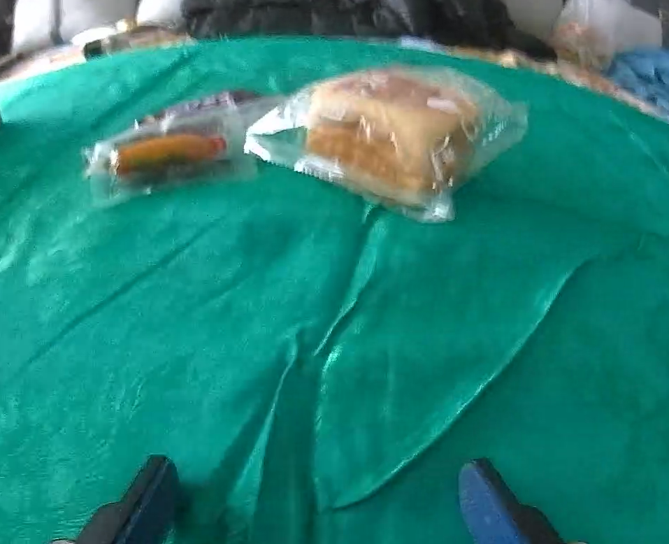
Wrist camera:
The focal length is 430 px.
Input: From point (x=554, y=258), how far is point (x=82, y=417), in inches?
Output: 8.1 inches
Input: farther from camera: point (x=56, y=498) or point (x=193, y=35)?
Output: point (x=193, y=35)
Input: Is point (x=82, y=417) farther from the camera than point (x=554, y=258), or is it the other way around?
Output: point (x=554, y=258)
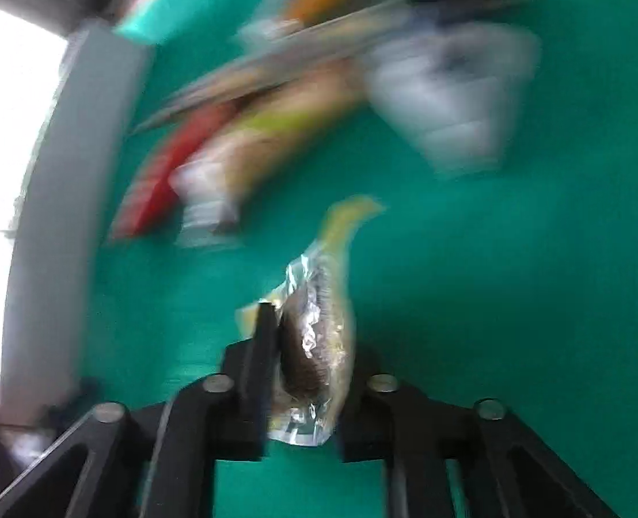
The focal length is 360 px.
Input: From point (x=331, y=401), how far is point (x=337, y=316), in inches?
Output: 0.9 inches
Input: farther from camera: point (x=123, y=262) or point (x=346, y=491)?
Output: point (x=123, y=262)
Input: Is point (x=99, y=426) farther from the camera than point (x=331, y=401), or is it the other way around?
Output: point (x=331, y=401)
